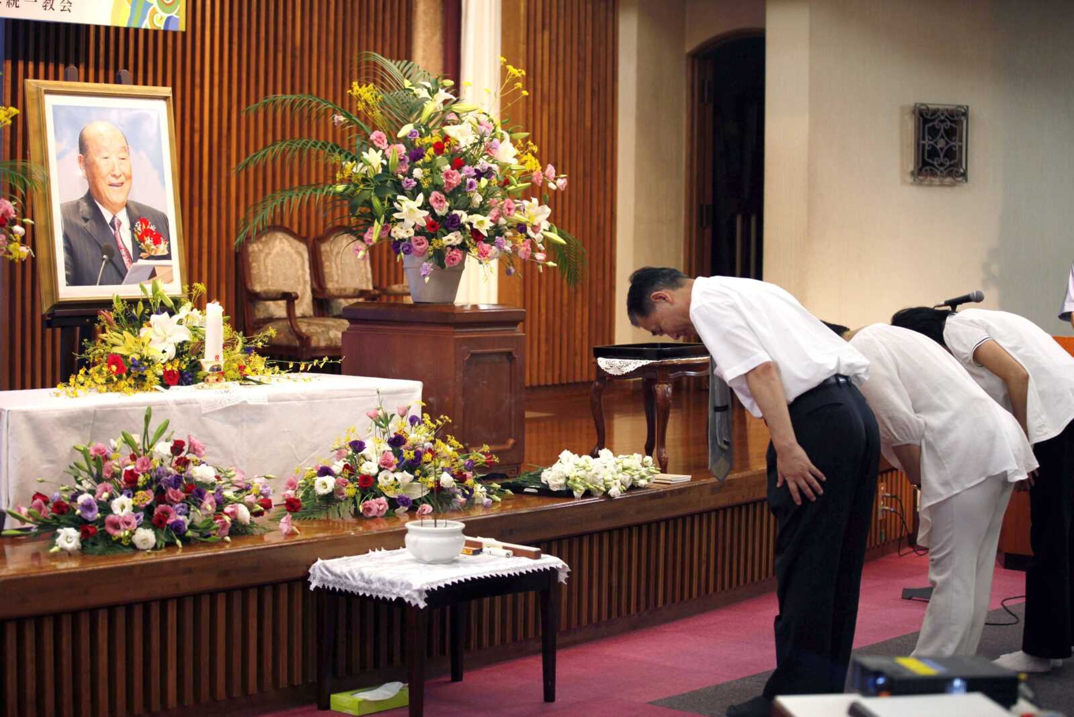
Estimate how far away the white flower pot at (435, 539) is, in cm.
696.4
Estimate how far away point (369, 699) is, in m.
7.216
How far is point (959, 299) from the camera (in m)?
7.833
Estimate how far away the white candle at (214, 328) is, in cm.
845.0
